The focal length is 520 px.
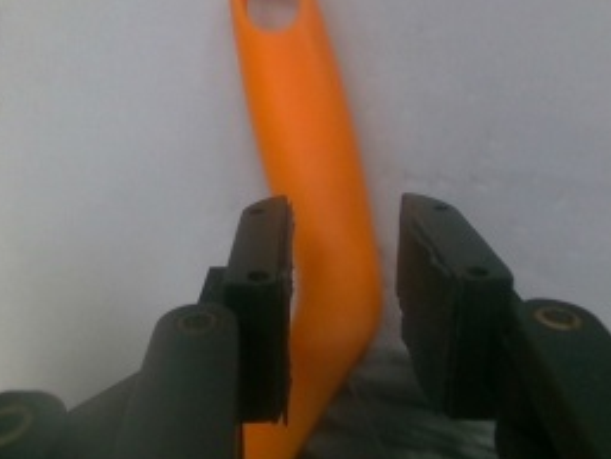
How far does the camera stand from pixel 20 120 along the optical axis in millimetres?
151

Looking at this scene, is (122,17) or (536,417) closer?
(536,417)

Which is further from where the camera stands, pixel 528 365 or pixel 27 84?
pixel 27 84

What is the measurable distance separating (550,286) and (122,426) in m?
0.106

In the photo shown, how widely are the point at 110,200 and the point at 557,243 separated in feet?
0.383

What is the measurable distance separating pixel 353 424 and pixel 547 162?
8.0cm

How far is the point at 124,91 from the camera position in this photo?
0.488ft

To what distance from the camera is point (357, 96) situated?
0.462 ft

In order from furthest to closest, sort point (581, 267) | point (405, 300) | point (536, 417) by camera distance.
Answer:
point (581, 267)
point (405, 300)
point (536, 417)

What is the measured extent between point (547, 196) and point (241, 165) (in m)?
0.079

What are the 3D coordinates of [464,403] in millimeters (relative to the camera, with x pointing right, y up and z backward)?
(23, -25, -76)

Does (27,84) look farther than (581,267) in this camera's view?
Yes

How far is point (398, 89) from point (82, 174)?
9.2 centimetres

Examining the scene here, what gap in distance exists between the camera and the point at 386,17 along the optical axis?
14.5 centimetres

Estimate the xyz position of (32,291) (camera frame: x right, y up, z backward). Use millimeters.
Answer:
(-74, -17, -139)

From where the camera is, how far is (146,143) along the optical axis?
0.144m

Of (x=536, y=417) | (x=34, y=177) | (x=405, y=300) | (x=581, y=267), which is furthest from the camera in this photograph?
(x=34, y=177)

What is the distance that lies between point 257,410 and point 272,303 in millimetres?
17

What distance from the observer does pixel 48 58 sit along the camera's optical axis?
15.4cm

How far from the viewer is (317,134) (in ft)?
0.339

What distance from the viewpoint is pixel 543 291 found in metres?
0.125

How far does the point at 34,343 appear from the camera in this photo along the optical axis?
13.6 centimetres

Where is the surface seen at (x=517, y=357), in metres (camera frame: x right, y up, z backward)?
(0.026, -0.016, -0.066)
